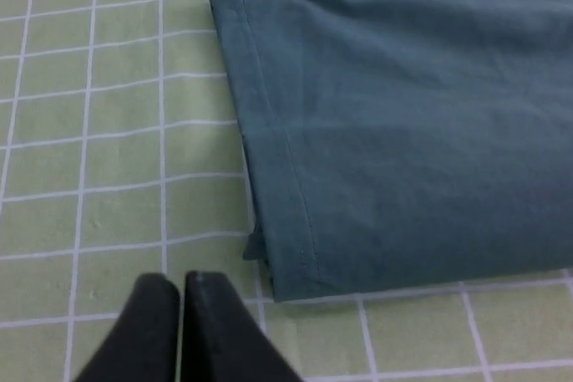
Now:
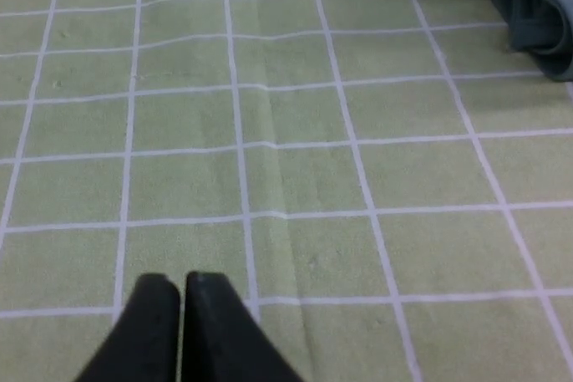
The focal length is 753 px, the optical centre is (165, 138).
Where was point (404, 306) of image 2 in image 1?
out of view
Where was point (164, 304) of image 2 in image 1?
on the gripper
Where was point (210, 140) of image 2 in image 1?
hidden
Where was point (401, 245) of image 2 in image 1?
out of view
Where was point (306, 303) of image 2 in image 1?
out of view
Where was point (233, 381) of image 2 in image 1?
on the gripper
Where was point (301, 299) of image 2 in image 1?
out of view
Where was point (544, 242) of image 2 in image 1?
out of view
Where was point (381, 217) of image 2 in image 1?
out of view
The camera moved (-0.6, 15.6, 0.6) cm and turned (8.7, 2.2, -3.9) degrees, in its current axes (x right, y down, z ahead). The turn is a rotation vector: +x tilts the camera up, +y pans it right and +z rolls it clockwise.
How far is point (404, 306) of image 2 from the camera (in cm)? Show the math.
Same point in image 1: out of view, so can't triangulate
Depth ~ 24.9 cm
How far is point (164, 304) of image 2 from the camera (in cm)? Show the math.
Same point in image 1: it moves with the camera, so can't triangulate
Depth ~ 10.2 cm
